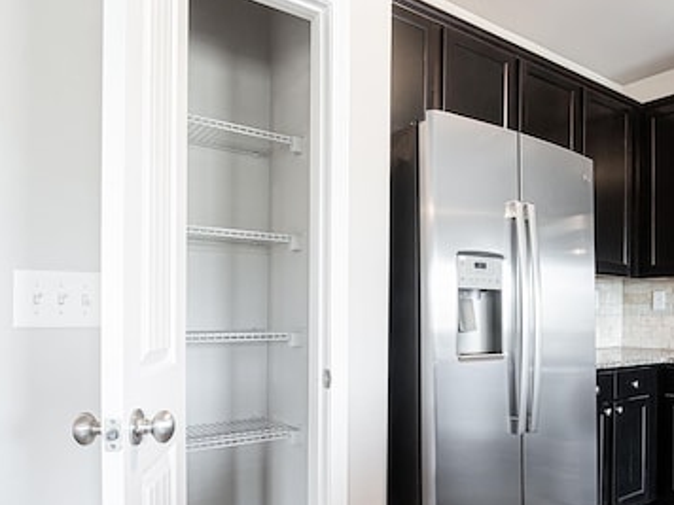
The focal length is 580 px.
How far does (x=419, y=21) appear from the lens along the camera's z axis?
8.33 ft

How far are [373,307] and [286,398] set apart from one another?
685 millimetres

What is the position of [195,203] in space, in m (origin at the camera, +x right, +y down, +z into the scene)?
(-0.55, -0.19, 2.55)

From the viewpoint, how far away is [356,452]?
1.94 metres

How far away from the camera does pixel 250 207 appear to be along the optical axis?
268cm

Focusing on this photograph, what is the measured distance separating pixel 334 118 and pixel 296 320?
0.83 metres

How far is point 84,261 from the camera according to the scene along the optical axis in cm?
166

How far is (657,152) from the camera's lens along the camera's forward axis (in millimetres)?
3469

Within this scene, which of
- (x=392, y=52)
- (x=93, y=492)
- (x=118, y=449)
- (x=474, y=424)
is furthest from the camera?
(x=392, y=52)

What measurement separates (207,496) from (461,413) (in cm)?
119

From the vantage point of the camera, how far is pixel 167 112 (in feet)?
5.24

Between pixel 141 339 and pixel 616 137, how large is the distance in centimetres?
313

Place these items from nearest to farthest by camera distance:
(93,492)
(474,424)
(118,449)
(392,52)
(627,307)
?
1. (118,449)
2. (93,492)
3. (474,424)
4. (392,52)
5. (627,307)

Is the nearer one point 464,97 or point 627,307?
point 464,97

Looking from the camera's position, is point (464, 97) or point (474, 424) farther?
point (464, 97)

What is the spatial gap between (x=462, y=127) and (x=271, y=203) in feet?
3.24

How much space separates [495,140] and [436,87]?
575 millimetres

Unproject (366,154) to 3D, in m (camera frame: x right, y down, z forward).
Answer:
(0.11, -0.34, 2.07)

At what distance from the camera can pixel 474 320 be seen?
6.99ft

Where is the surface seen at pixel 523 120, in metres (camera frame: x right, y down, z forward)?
(0.97, -0.69, 2.94)

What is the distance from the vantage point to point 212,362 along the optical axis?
2537 millimetres

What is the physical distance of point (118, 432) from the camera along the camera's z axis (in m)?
1.18

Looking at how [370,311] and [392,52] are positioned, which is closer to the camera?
[370,311]
